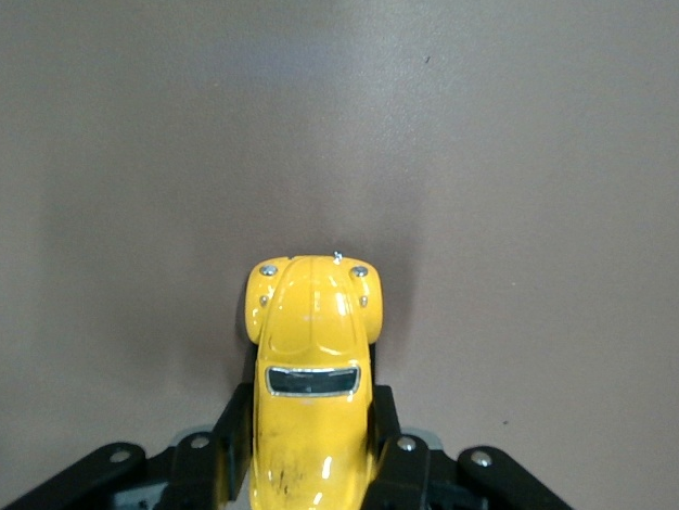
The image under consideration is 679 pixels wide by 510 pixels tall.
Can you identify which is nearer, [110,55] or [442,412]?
[110,55]

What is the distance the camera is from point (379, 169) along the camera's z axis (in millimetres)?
156

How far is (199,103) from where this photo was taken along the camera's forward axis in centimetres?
14.7

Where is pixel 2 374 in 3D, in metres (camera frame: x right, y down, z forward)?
(-0.116, 0.041, 0.145)

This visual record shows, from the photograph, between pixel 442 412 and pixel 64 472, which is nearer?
pixel 64 472

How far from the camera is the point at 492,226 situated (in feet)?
0.531

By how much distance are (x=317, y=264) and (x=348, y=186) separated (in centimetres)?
3.6

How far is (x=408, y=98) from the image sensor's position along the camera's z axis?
0.155m

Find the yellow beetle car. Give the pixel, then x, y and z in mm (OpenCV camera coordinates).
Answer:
[310,373], at (-8, 35, 124)

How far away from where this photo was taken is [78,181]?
0.144 metres

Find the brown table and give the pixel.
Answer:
[515,156]

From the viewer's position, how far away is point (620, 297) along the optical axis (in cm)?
17.0

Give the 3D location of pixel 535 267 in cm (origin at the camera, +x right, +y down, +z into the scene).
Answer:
(7.8, 0.5, 16.5)

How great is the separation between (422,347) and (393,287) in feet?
0.087

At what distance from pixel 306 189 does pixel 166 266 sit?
57mm

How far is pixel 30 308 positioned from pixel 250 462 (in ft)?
0.302

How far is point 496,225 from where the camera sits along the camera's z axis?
6.37 inches

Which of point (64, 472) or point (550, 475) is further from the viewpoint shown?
point (550, 475)

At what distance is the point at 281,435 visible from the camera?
121 millimetres
